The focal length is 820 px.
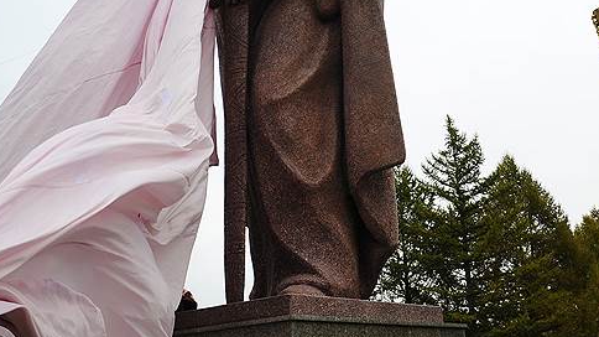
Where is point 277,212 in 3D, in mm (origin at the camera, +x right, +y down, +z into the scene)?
(-103, 212, 4050)

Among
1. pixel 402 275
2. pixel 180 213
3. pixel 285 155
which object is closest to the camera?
pixel 180 213

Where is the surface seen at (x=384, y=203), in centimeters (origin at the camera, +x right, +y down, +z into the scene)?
(42, 17, 408)

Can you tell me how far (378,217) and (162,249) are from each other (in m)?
1.14

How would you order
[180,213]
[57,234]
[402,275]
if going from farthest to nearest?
[402,275], [180,213], [57,234]

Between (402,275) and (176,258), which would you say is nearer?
(176,258)

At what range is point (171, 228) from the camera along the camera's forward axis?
3367 mm

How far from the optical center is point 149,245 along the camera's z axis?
3.22 m

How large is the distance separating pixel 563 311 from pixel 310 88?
27278mm

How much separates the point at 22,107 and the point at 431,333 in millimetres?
2219

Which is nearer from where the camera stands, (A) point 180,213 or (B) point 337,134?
(A) point 180,213

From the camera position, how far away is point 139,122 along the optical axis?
323cm

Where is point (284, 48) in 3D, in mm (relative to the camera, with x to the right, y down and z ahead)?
(-80, -612, 4200)

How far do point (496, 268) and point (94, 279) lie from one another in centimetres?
2888

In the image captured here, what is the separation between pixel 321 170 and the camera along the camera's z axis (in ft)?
13.2

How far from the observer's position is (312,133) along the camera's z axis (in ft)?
13.4

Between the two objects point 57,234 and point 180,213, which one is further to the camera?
point 180,213

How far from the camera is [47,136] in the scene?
3.85 metres

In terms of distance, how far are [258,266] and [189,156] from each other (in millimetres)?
1073

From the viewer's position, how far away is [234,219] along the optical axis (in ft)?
13.3

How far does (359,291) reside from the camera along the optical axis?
13.1 feet

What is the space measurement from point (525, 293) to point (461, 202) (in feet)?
13.8

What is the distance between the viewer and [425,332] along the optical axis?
4023 millimetres
